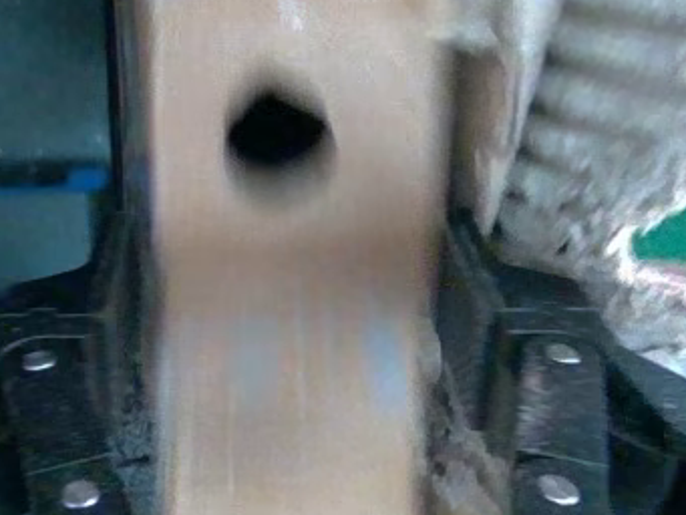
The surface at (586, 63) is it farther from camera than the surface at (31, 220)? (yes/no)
No.
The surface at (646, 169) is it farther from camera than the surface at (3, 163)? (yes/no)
No.
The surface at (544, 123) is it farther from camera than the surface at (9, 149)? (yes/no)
No.
